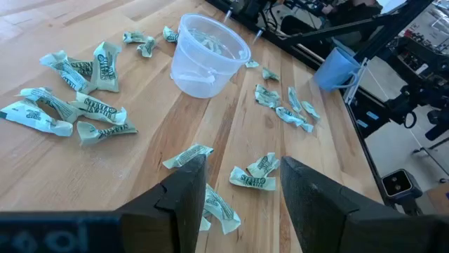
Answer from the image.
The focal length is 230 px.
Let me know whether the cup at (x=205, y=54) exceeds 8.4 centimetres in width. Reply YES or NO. YES.
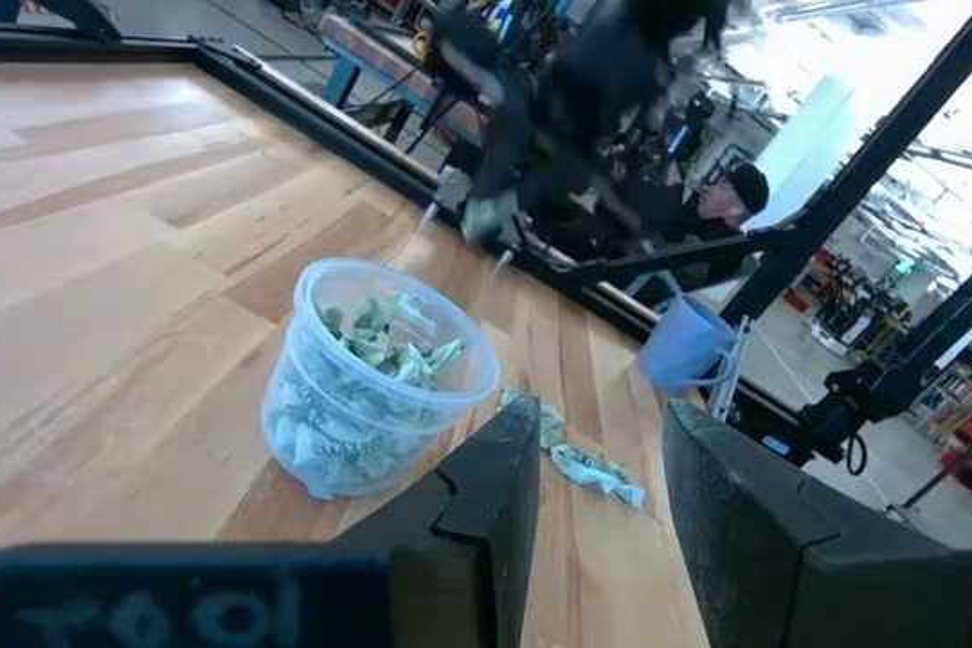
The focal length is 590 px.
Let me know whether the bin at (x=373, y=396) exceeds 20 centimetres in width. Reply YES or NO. NO.
